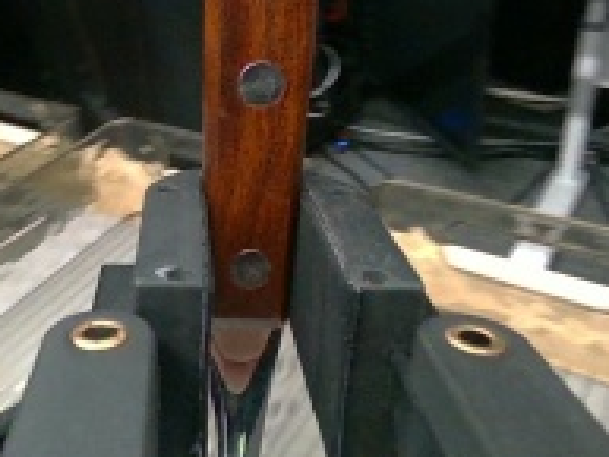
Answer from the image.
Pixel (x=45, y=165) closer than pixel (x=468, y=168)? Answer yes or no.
yes
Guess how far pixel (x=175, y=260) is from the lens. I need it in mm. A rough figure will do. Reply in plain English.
The scene depth at pixel (x=175, y=260) is 77 mm.
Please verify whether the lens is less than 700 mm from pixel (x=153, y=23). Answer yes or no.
no
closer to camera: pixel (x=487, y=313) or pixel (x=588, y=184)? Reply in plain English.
Of pixel (x=487, y=313) and pixel (x=588, y=184), the camera is closer to pixel (x=487, y=313).
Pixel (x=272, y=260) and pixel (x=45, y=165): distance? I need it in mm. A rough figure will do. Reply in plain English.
The segment joining pixel (x=272, y=260) and pixel (x=45, y=165) has a length of 370 mm.
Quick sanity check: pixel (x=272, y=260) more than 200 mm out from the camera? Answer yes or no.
no
